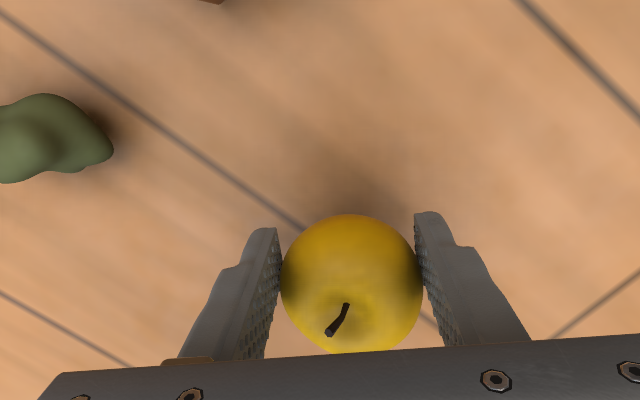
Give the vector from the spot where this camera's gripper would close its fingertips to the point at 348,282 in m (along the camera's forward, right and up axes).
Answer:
(-0.031, -0.001, -0.010)

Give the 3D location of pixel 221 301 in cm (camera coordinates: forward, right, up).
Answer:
(11.7, -2.8, -2.9)

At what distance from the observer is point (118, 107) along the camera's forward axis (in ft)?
0.576

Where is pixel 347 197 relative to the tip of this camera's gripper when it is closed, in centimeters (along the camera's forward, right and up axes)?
(2.3, 0.2, 1.8)

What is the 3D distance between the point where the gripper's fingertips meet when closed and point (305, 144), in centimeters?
4.7

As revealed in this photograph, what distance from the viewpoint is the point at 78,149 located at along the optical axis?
15.6cm

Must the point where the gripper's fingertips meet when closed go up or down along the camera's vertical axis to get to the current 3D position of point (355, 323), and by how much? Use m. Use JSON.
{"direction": "down", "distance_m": 0.027}

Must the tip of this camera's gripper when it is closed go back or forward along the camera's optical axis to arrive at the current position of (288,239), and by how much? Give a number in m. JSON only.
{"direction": "forward", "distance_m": 0.033}

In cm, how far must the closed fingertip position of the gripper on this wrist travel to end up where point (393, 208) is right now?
3.6

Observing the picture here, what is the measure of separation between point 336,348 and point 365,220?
4.8 centimetres

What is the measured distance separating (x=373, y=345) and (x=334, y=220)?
1.80 inches

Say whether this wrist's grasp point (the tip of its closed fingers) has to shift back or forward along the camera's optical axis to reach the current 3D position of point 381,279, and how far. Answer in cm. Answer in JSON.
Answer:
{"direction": "back", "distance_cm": 3.2}

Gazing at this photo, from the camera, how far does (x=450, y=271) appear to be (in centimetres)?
11.6

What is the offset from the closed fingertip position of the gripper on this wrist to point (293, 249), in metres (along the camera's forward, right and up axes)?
(-0.017, -0.020, -0.001)

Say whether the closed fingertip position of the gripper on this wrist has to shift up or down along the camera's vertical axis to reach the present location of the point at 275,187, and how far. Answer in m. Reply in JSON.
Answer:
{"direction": "up", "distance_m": 0.022}

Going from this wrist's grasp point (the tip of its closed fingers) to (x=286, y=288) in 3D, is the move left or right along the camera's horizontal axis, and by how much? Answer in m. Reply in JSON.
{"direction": "left", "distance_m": 0.022}

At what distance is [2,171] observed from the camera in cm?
14.7

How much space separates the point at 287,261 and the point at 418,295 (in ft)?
0.154

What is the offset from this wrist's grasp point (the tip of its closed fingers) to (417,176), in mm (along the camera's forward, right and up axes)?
(18, 33, 27)

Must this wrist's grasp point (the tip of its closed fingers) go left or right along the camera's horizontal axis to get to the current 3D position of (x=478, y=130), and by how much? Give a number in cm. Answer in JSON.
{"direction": "right", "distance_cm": 5.6}
